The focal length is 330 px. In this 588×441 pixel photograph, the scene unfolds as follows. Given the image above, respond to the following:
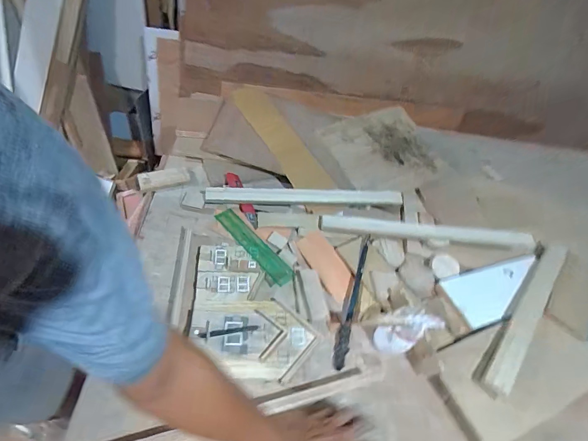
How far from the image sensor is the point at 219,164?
2.946 feet

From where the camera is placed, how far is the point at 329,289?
2.350 feet

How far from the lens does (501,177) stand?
3.731 ft

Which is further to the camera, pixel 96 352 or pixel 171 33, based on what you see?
pixel 171 33

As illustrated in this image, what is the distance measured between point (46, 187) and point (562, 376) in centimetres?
87.8

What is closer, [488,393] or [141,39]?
[488,393]

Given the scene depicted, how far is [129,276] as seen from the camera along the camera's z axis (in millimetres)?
267

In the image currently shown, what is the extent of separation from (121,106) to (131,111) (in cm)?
8.9

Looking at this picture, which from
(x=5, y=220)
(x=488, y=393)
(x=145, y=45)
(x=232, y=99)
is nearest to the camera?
(x=5, y=220)

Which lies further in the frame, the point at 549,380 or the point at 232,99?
the point at 232,99

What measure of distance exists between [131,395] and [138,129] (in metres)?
1.905

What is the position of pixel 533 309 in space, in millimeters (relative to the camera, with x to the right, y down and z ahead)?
(514, 192, 770)

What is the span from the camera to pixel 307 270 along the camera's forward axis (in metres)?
0.727

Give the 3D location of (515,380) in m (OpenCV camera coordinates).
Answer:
(0.392, 0.287, 0.632)

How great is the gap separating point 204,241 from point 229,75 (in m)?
0.996

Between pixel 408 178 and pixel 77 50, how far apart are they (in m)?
1.756

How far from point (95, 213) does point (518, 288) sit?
88.4 cm

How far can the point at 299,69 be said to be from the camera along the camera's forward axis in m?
1.753

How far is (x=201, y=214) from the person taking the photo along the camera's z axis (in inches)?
31.04

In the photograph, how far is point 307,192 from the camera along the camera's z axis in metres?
0.827

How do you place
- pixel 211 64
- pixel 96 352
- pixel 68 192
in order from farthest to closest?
pixel 211 64, pixel 96 352, pixel 68 192

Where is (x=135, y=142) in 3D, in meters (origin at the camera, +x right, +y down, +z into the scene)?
(-0.975, -0.479, 1.944)

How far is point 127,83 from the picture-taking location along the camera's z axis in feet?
5.927
